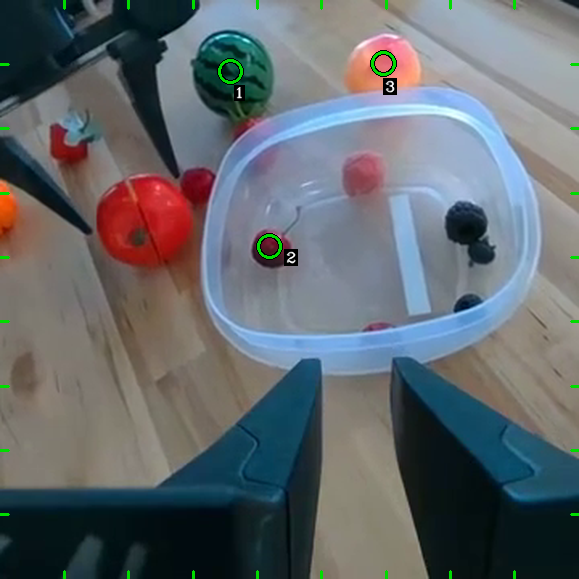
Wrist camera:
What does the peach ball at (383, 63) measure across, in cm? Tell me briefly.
Best guess: 5.1 centimetres.
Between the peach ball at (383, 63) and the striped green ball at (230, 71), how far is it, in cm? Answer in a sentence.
It comes to 10.9 centimetres.
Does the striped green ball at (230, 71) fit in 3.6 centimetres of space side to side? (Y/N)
N
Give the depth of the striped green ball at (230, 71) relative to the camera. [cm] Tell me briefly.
Roughly 37.6 centimetres.
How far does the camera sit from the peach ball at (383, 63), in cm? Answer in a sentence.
I'd estimate 36.3 centimetres.
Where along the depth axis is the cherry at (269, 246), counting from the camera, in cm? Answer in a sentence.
That's 32.0 centimetres.
